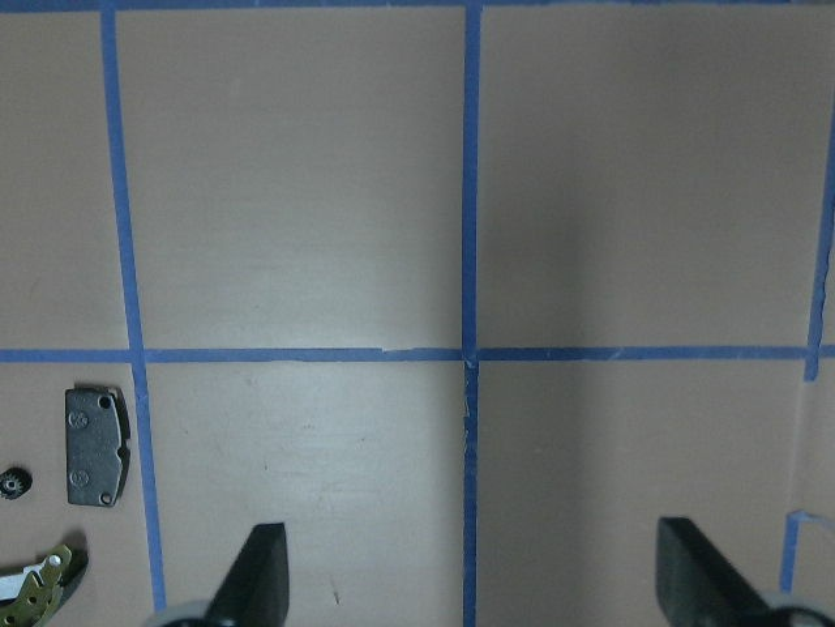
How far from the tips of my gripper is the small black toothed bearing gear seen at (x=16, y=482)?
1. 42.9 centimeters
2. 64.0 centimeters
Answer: 1
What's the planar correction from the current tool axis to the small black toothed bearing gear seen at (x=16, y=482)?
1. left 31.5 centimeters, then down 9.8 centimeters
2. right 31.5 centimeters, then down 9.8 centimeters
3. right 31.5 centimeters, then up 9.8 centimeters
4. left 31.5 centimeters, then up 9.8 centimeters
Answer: 1
